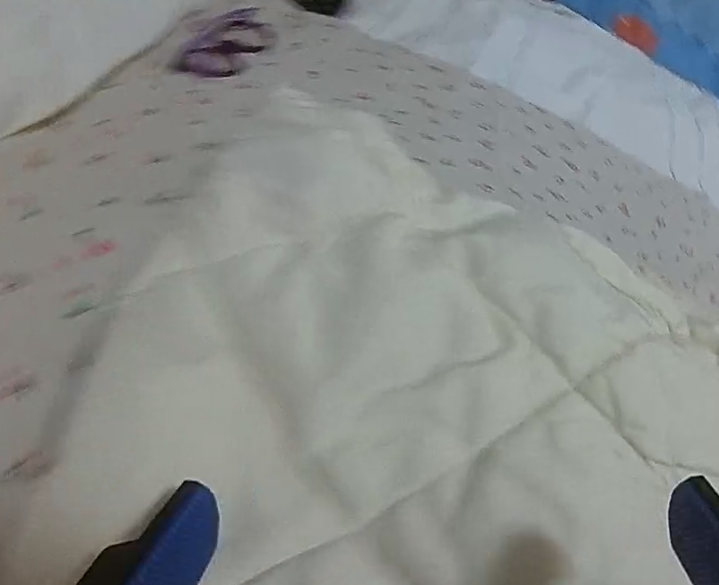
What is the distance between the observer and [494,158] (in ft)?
1.46

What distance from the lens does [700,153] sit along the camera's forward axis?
653mm

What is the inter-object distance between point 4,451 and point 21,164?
0.14 m

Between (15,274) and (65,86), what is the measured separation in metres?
0.12

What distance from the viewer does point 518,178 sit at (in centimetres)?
43.8

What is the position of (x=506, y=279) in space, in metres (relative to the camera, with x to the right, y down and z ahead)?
(0.056, -0.005, 0.208)

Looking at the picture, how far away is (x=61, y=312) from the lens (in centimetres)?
19.3

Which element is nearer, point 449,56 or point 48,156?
point 48,156

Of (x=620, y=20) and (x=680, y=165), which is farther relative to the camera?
(x=620, y=20)

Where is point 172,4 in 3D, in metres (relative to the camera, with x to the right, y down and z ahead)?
(-0.148, -0.217, 0.361)

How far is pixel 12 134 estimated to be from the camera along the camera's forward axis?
0.22m

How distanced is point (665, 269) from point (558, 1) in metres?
0.64

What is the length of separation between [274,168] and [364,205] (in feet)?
0.13

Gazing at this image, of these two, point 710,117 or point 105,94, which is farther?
point 710,117

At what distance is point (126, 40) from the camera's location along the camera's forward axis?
0.31 m

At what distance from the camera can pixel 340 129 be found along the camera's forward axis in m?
0.25

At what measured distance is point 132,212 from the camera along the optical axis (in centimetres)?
24.5
